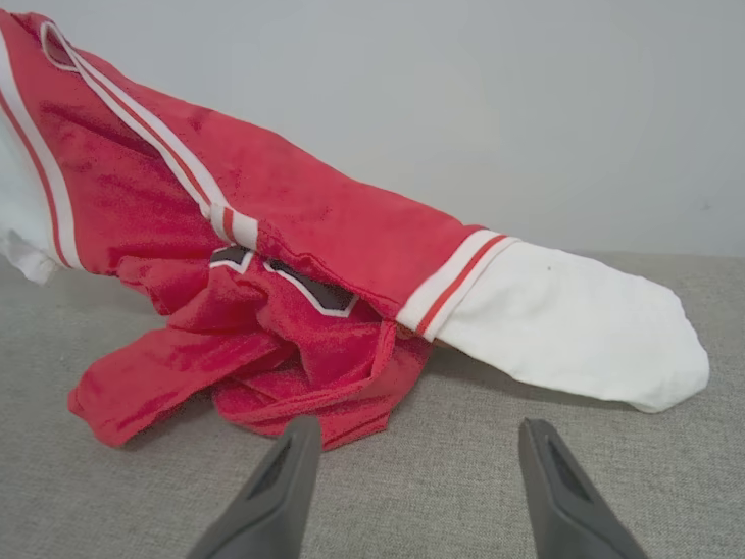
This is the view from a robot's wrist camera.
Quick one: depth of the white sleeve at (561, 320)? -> 228 millimetres
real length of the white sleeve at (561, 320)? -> 110 millimetres
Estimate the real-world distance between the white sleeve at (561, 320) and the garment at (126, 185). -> 227 millimetres
